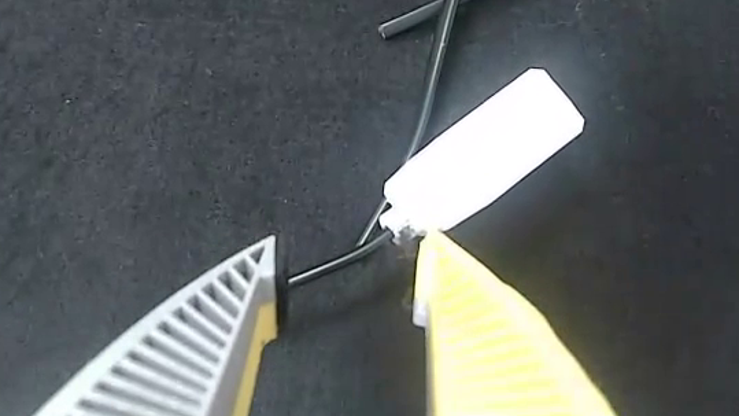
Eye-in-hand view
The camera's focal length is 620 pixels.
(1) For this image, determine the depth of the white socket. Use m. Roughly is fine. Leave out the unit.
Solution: 0.16
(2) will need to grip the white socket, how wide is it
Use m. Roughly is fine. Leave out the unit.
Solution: 0.02
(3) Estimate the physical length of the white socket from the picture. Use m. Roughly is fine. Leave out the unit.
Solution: 0.06
